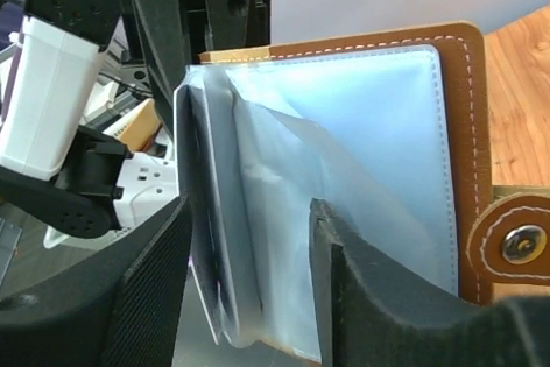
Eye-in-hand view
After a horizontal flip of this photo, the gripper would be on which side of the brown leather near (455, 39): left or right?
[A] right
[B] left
A
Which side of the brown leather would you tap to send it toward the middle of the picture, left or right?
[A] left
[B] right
B
